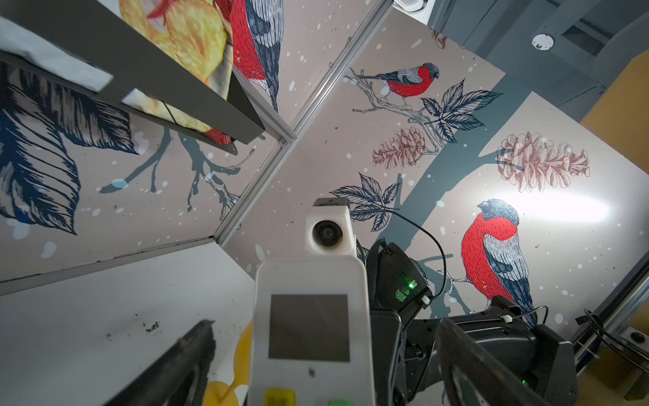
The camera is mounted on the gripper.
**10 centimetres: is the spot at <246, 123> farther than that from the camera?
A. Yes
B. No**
A

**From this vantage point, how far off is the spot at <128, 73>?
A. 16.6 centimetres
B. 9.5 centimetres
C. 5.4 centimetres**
A

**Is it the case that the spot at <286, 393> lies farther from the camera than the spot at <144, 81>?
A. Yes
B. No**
B

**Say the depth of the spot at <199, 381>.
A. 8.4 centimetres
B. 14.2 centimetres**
A

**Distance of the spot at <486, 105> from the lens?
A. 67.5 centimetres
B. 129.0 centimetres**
A

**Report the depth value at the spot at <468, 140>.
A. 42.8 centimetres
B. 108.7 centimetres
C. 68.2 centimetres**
C

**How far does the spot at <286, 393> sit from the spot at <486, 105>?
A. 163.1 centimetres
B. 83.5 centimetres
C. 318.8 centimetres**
B

